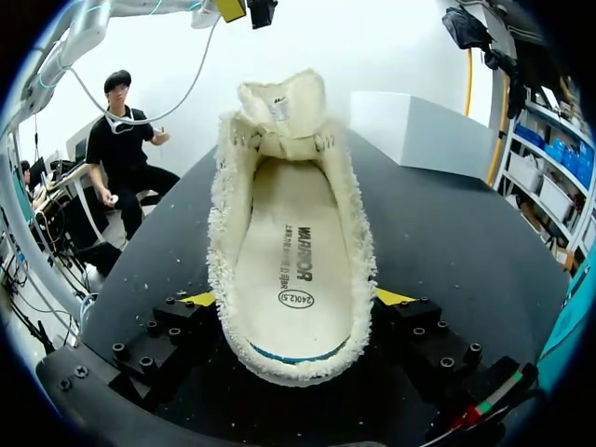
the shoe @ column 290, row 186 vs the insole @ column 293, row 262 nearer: The insole.
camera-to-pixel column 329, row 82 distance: 116.7cm.
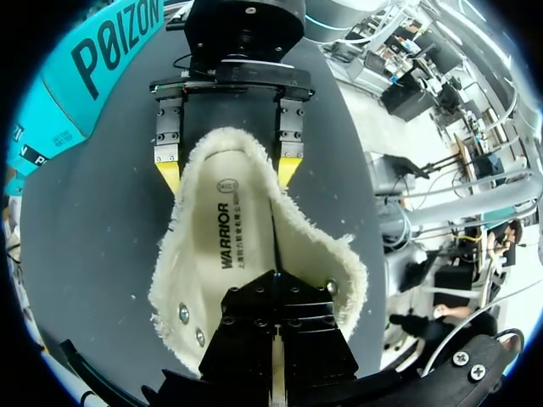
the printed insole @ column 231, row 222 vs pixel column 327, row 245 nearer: Pixel column 327, row 245.
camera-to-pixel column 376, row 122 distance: 142.4cm.
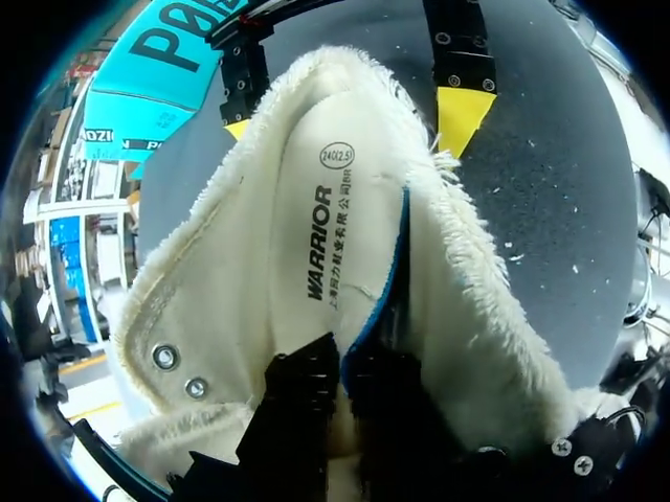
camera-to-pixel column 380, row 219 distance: 8.8cm.
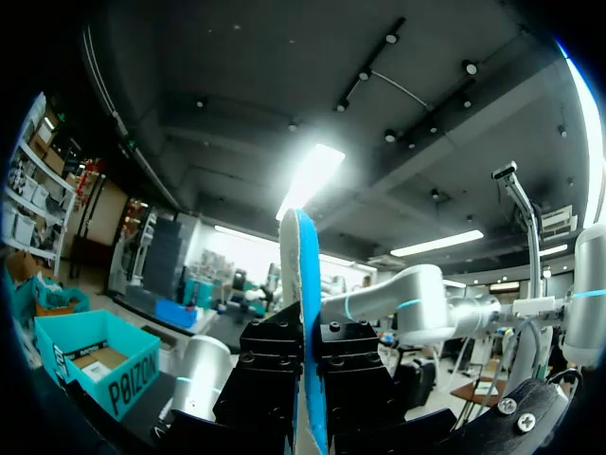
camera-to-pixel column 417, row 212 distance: 371.0cm.
